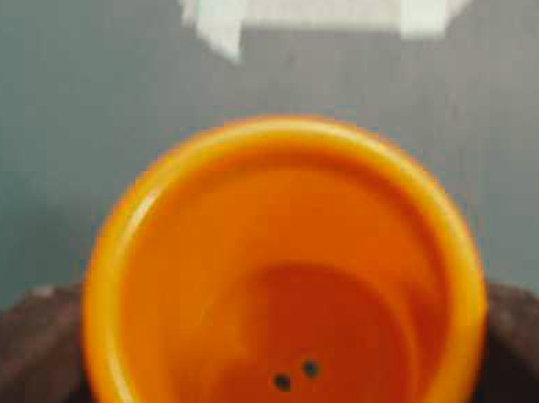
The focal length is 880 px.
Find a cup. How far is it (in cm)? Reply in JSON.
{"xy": [284, 316], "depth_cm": 15.8}
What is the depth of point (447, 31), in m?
0.207
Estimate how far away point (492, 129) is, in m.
0.196
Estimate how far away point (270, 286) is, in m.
0.157
